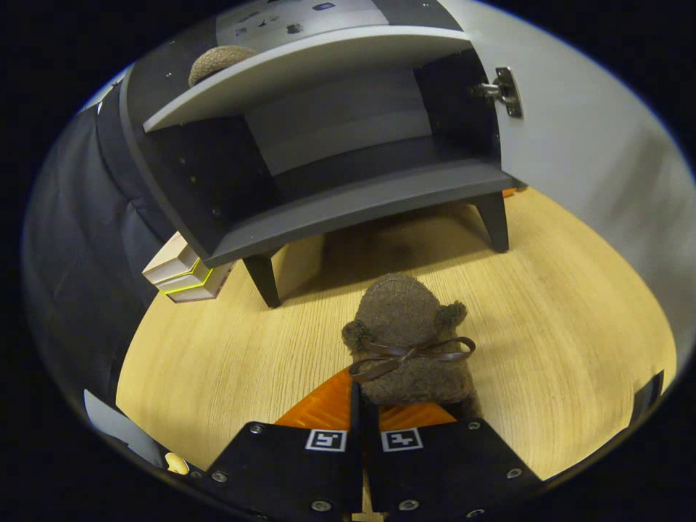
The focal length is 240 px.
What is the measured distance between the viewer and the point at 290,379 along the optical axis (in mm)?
206

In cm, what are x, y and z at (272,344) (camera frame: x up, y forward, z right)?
(-10.9, 25.0, -8.8)

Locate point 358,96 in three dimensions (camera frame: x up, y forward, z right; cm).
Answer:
(32.8, 31.4, 1.2)

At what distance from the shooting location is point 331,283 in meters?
0.29

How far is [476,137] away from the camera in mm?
216

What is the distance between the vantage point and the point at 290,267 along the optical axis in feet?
1.15

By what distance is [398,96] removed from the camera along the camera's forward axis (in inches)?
12.26

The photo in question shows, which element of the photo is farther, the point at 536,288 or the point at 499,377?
the point at 536,288

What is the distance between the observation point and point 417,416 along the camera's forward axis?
78 millimetres

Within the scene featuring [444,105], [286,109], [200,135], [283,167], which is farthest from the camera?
[283,167]

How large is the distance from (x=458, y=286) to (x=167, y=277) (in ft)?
1.51

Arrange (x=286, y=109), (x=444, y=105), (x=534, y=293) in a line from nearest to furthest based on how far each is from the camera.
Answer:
(x=534, y=293) → (x=444, y=105) → (x=286, y=109)

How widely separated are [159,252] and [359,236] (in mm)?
405

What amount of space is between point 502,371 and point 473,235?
0.654 ft

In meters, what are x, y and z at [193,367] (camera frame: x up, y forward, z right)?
(-0.170, 0.253, -0.224)

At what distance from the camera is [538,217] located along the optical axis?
263 mm

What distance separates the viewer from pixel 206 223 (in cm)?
22.3

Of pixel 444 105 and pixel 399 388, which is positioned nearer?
pixel 399 388

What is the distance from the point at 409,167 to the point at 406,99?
0.730 ft

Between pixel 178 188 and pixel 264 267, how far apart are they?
14.5cm

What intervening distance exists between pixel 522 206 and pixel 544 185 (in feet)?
0.68

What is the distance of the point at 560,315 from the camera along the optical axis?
154 millimetres

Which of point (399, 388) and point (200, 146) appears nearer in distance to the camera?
point (399, 388)
